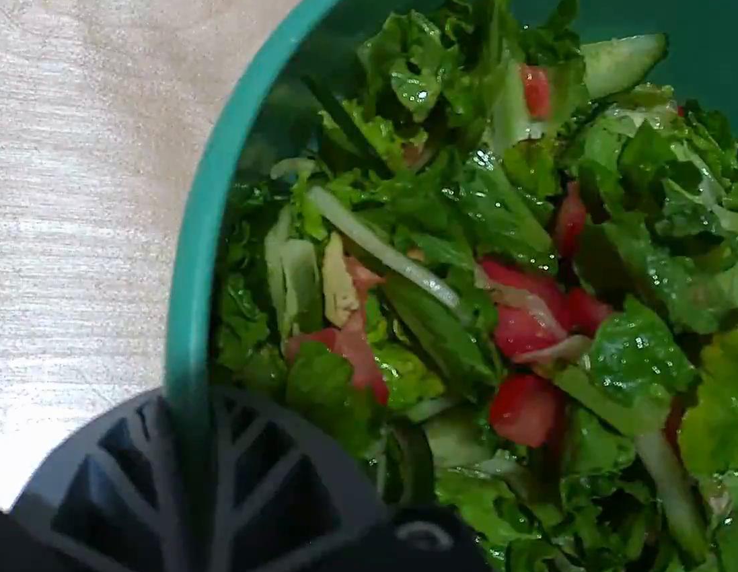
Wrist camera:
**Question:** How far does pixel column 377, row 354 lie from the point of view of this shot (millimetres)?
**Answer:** 144 mm.

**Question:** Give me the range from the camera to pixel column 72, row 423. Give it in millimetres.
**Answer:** 162 mm.

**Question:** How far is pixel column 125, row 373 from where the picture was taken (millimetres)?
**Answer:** 170 mm.

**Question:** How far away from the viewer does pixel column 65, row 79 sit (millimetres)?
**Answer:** 192 mm.

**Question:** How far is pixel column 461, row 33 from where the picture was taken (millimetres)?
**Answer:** 160 mm.

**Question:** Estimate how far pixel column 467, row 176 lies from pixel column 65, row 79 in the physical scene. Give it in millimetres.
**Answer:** 132 mm.

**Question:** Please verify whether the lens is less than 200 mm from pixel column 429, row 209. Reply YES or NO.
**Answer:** YES.

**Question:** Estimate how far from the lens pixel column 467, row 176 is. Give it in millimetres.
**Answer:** 153 mm.

